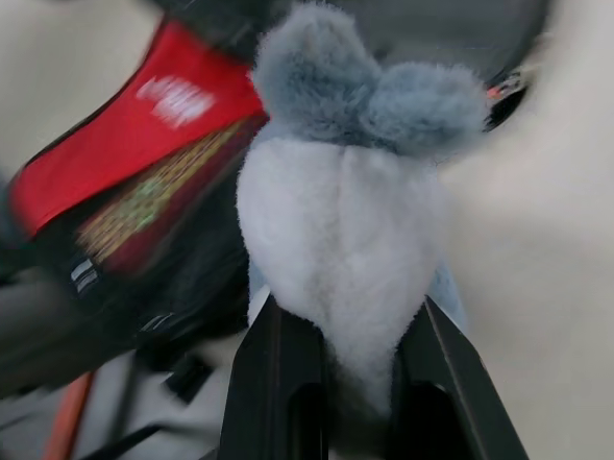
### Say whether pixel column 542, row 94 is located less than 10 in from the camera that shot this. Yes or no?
yes

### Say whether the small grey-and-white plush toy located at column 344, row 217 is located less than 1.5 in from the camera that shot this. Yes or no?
no

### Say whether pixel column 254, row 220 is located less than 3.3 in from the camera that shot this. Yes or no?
yes

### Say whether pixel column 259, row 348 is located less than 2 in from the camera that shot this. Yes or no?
no

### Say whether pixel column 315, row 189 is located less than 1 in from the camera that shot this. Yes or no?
no

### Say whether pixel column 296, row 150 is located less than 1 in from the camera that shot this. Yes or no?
no

